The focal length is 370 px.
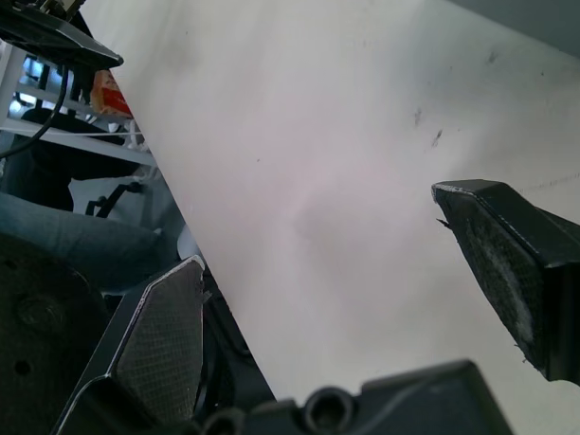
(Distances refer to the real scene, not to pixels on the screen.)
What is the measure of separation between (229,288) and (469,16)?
0.510 feet

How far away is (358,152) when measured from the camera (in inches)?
6.25

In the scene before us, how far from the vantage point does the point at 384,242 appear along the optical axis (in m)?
0.141

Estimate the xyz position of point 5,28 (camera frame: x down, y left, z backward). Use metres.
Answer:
(-0.126, 0.190, -0.242)

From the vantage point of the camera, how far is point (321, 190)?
164mm

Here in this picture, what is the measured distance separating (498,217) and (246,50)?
0.628 feet

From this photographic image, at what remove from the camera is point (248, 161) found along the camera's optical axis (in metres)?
0.194

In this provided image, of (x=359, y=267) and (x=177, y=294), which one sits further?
(x=359, y=267)

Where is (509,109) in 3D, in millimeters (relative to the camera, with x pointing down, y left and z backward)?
(-38, -77, -130)

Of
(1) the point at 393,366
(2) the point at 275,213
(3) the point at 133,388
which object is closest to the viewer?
(3) the point at 133,388

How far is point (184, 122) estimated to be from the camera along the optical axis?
0.764 ft

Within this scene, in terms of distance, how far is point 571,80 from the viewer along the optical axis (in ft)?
0.397

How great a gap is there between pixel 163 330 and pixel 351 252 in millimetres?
87

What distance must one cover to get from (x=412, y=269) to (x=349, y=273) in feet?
0.080

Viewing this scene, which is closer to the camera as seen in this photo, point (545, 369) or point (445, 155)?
point (545, 369)

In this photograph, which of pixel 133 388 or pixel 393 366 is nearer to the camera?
pixel 133 388

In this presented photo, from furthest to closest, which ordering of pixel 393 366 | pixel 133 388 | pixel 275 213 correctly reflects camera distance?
pixel 275 213 → pixel 393 366 → pixel 133 388

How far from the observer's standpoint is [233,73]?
221 millimetres

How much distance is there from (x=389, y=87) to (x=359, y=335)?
104mm

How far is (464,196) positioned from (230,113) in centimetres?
16.0

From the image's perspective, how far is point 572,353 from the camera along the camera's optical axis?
0.063 meters

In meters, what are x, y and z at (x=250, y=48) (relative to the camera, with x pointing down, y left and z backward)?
(-0.100, 0.023, -0.219)

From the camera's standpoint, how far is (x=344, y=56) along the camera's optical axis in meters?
0.179
